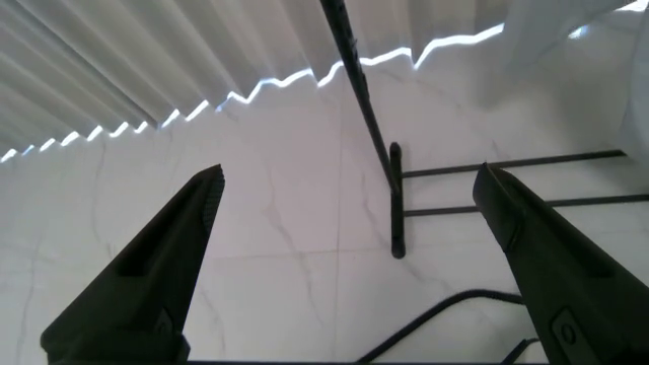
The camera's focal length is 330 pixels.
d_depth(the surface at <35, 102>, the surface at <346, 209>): 20.0 inches
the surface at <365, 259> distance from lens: 40.0 inches
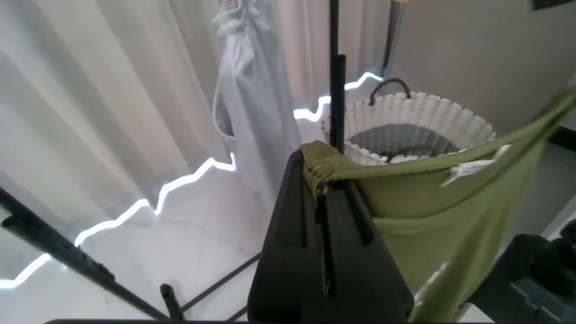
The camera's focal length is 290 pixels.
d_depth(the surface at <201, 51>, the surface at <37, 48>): 12.6 inches
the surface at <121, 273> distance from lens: 47.0 inches
